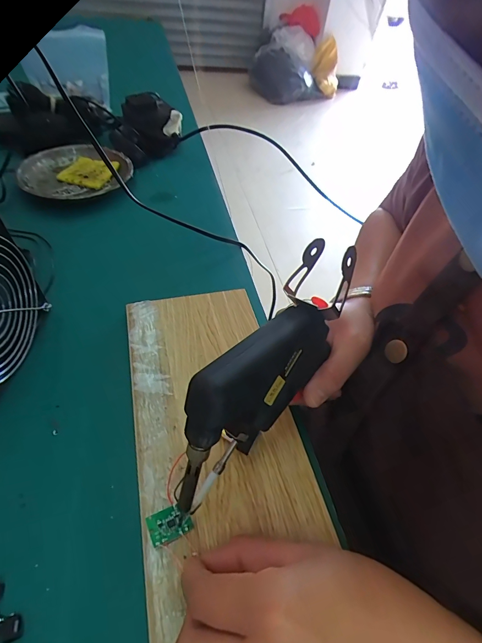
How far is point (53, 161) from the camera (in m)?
0.477
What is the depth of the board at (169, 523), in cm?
21.8
